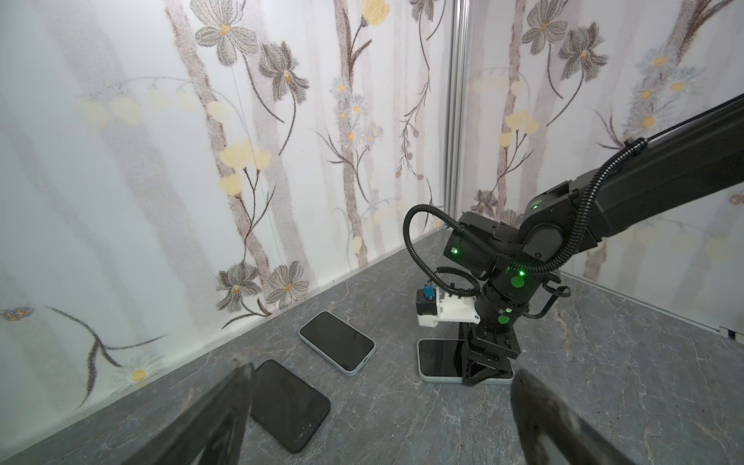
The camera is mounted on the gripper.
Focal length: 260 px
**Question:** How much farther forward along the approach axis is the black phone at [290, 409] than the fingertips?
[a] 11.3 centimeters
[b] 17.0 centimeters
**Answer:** [b]

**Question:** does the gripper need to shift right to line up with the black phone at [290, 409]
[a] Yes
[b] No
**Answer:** [b]

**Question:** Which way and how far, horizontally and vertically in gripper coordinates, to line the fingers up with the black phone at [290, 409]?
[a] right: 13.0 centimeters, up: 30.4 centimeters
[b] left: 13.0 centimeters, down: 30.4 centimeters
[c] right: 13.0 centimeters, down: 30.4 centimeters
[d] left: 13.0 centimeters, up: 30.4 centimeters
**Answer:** [b]

